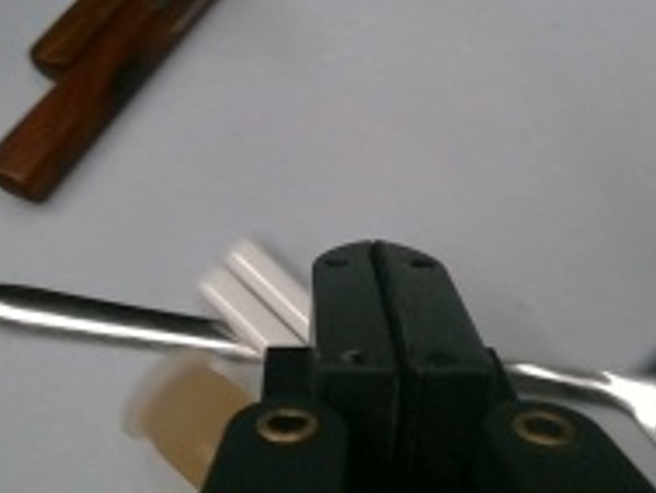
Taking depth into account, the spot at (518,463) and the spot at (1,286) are 5 in apart.
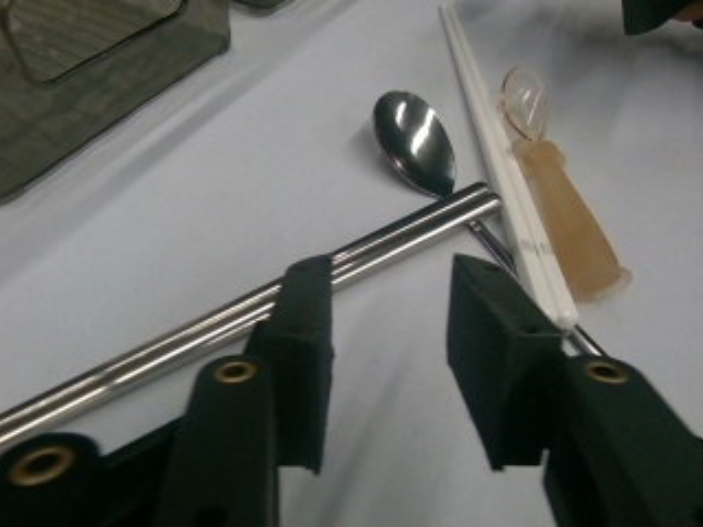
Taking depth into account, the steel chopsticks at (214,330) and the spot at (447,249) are 4 in apart.
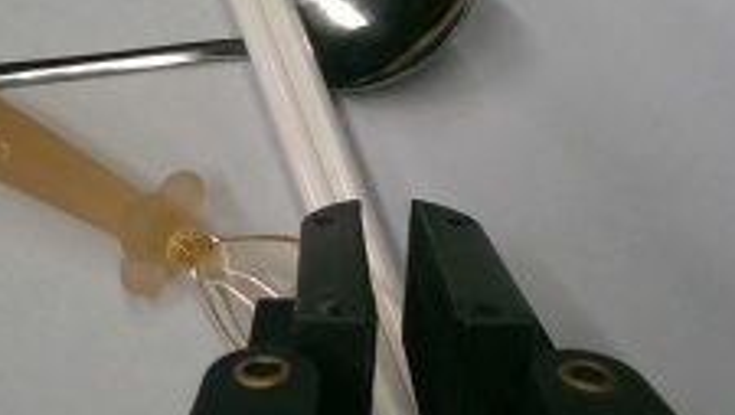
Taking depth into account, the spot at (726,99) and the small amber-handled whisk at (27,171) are 6 in apart.
